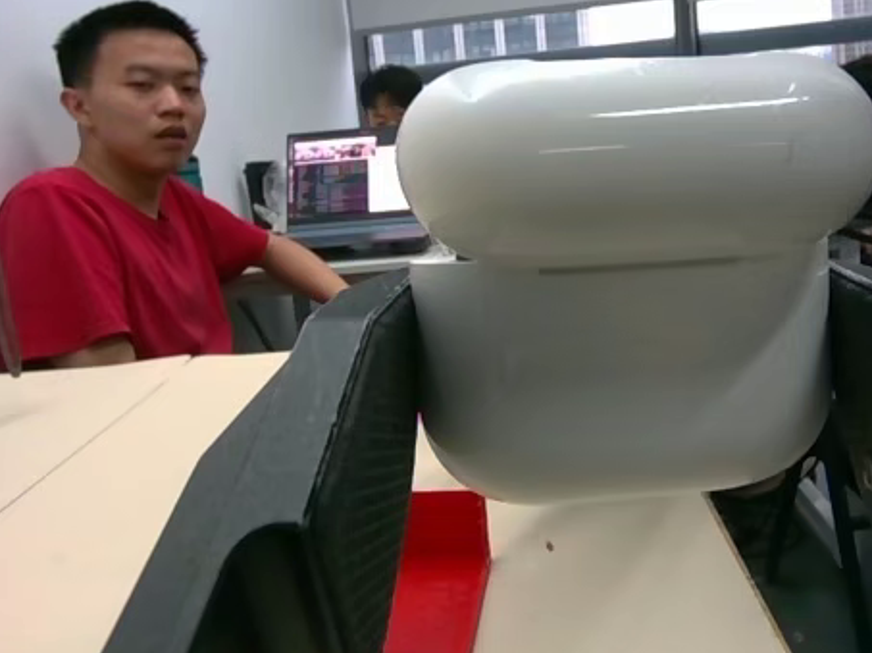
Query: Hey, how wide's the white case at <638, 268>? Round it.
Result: Approx. 5 cm.
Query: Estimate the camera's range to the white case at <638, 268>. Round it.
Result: Approx. 9 cm.
